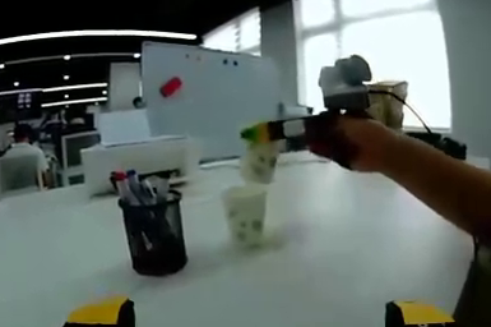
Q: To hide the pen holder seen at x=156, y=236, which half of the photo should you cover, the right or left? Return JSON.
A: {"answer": "left"}
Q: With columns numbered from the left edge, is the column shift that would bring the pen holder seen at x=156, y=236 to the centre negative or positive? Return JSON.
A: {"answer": "positive"}
